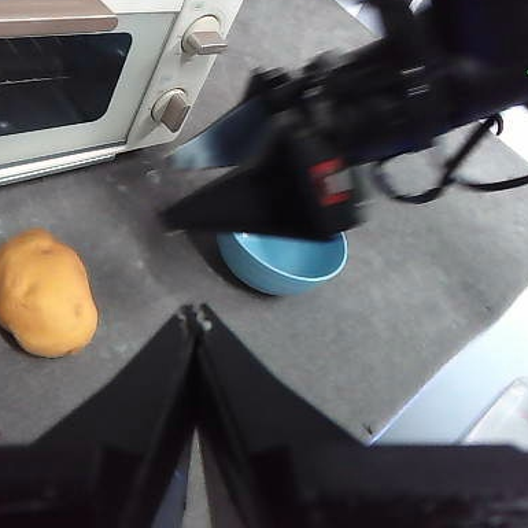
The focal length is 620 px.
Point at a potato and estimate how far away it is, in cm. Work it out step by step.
Pixel: (39, 284)
Endpoints: (23, 233), (58, 356)
Apparent span = sqrt((58 - 23)^2 + (356 - 233)^2) = 128 px
Physical span: about 8.7 cm
Depth = focal length * physical span / apparent span = 620 * 8.7 / 128 = 42.1 cm
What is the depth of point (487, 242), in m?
0.753
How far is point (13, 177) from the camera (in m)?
0.509
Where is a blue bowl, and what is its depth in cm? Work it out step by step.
Pixel: (253, 259)
Endpoints: (226, 264), (344, 264)
Apparent span = 344 - 226 = 118 px
Physical span: about 9.9 cm
Depth = focal length * physical span / apparent span = 620 * 9.9 / 118 = 52.0 cm
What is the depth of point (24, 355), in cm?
42.7
